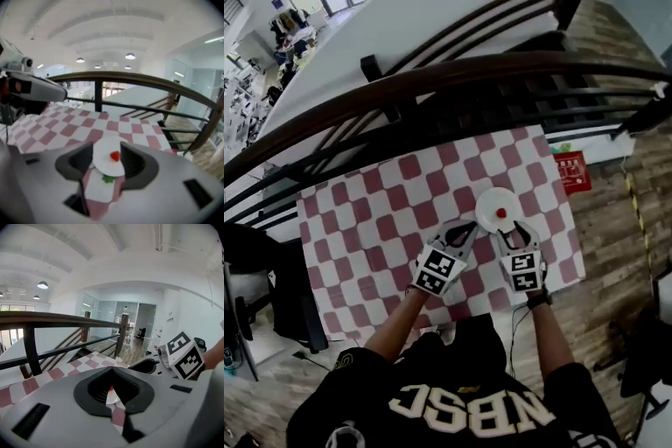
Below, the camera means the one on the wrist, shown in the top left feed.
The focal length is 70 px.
Answer this for the image: the point at <111, 138> closer to the camera than the point at <118, 75>? Answer: Yes.
Compute the depth of the point at <114, 116> in camera coordinates. Answer: 16.3 inches.
Camera-to-point at <99, 90> range? Answer: 18.3 inches.
Could you estimate how far the point at <65, 143> is from the camera? Answer: 8.4 inches.
Report the depth value at the point at <98, 80>. Answer: 17.3 inches.
Can you tell how far the point at <158, 82> is from the camera? Answer: 14.8 inches.
